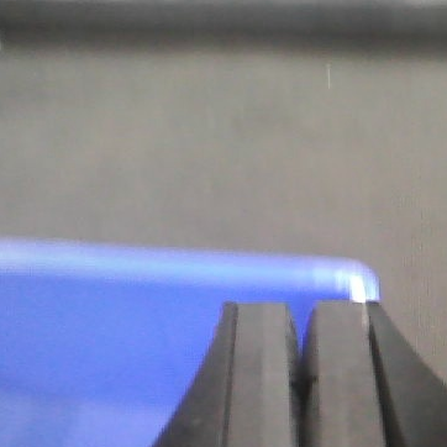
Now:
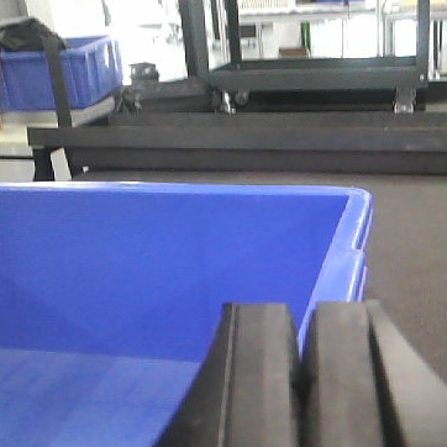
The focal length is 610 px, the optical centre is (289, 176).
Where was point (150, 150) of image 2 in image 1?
[79, 11]
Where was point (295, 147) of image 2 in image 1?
[260, 14]
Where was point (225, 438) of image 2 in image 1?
on the gripper
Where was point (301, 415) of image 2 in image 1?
on the gripper
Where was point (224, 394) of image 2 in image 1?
on the gripper
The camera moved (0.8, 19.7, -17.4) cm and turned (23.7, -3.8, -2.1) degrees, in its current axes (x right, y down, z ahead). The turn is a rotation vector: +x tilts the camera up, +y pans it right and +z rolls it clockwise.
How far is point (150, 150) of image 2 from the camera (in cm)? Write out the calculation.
In image 1: (79, 11)
Lens distortion: small
With the camera's turn undone = (79, 11) rotated by (-23.7, 3.8, 2.1) degrees = (130, 262)
Parallax in y = 262 − 150 = 112 px
Pixels from centre = 262 − 176 = 86 px
Depth = (focal length × move down − pixels from centre × move ahead) / parallax = (610 × 19.7 − 86 × (-17.4)) / 112 = (12017 − (-1496.4)) / 112 = 13513.4 / 112 = 120.7 cm
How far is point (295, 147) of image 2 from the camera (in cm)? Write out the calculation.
In image 1: (260, 14)
Lens distortion: small
With the camera's turn undone = (260, 14) rotated by (-23.7, 3.8, 2.1) degrees = (302, 271)
Parallax in y = 271 − 147 = 124 px
Pixels from centre = 271 − 176 = 95 px
Depth = (focal length × move down − pixels from centre × move ahead) / parallax = (610 × 19.7 − 95 × (-17.4)) / 124 = (12017 − (-1653)) / 124 = 13670 / 124 = 110.2 cm
